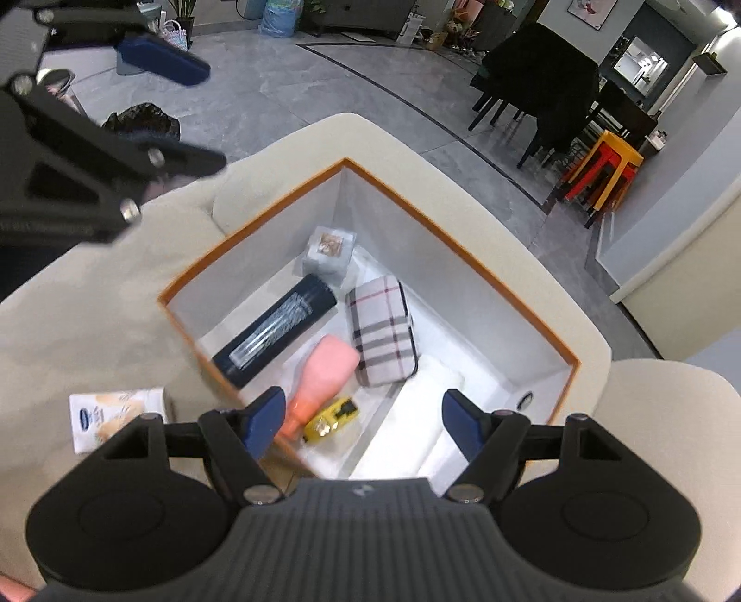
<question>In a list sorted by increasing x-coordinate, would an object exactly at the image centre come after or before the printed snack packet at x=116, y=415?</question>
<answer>After</answer>
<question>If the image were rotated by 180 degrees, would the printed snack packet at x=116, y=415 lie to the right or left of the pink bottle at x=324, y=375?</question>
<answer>Right</answer>
